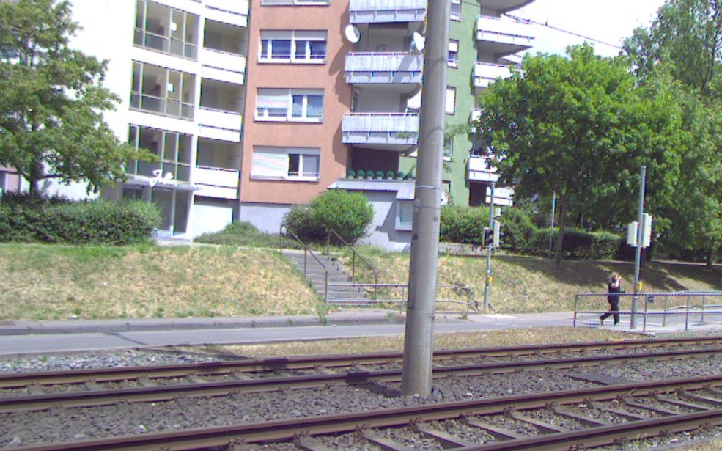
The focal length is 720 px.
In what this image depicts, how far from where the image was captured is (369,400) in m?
7.80

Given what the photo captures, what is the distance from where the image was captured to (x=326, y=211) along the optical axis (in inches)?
1253

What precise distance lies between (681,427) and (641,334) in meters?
8.56

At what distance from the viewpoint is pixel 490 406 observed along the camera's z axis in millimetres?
7801

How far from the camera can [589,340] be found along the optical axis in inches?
559

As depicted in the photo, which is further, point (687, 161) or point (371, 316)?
point (687, 161)

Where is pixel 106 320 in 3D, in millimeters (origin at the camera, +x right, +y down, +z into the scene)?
(-5554, 2009, 15853)

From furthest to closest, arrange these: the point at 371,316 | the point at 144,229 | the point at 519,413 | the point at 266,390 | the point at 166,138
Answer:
the point at 166,138 → the point at 144,229 → the point at 371,316 → the point at 266,390 → the point at 519,413

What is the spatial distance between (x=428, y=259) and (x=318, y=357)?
297 centimetres

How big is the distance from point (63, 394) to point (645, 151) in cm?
2593

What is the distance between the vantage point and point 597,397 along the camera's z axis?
8707 millimetres

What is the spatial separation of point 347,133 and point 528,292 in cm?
1286

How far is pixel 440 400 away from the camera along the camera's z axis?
7531 millimetres

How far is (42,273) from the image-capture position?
18.1 metres

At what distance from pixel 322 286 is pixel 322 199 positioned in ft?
45.0

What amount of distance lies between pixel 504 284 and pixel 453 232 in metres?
10.4

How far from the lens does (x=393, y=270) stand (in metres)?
24.3

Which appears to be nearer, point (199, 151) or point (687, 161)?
point (687, 161)

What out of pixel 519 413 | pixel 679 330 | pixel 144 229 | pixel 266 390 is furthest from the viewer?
pixel 144 229

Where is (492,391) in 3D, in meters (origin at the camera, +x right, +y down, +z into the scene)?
(1.65, 1.98, 8.81)

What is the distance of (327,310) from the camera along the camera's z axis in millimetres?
19690

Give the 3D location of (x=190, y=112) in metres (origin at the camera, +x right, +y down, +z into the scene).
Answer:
(-8.19, -5.20, 35.44)

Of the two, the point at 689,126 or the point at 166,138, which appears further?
the point at 166,138
